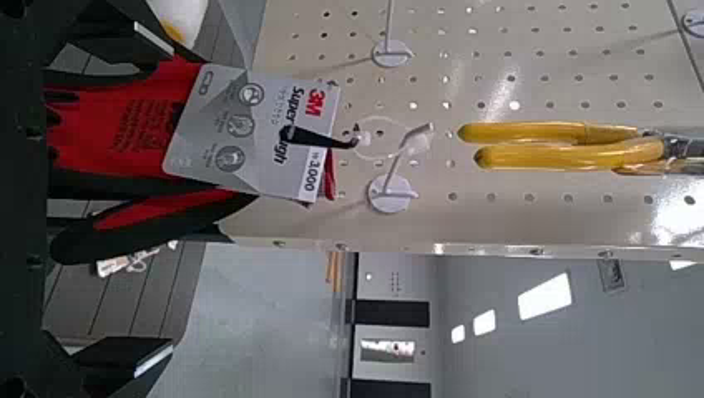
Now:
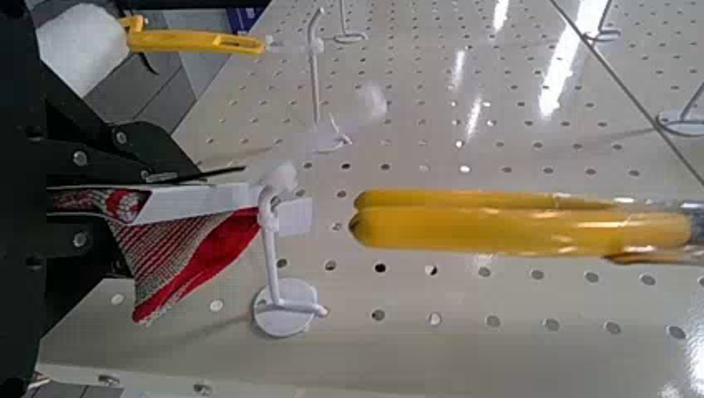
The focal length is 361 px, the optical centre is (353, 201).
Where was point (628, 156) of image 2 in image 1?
[647, 61]
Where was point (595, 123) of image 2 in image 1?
[626, 27]
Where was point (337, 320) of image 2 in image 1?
[426, 201]
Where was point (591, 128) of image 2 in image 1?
[622, 32]
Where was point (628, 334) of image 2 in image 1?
[617, 202]
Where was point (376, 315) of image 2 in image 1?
[451, 197]
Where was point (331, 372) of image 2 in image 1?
[426, 232]
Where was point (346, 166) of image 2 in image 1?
[413, 80]
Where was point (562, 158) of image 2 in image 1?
[591, 65]
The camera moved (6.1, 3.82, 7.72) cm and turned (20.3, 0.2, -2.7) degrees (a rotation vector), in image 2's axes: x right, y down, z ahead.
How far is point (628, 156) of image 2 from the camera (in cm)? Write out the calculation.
Match in image 1: (647, 61)
Lens distortion: small
Without the rotation = (647, 61) rotated by (-20.3, -0.2, 2.7) degrees = (630, 208)
Disparity in y = 208 - 156 = 52 px
Pixels from centre = 208 - 201 = 7 px
Depth = (focal length * move down - pixels from centre * move ahead) / disparity = (361 * 3.82 - 7 * 7.72) / 52 = (1379.02 - 54.04) / 52 = 1324.98 / 52 = 25.5 cm
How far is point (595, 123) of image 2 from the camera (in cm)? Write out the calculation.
Match in image 1: (626, 27)
Lens distortion: small
Without the rotation = (626, 27) rotated by (-20.3, -0.2, 2.7) degrees = (604, 178)
Disparity in y = 178 - 123 = 55 px
Pixels from centre = 178 - 201 = -23 px
Depth = (focal length * move down - pixels from centre * move ahead) / disparity = (361 * 3.82 - (-23) * 7.72) / 55 = (1379.02 - (-177.56)) / 55 = 1556.58 / 55 = 28.3 cm
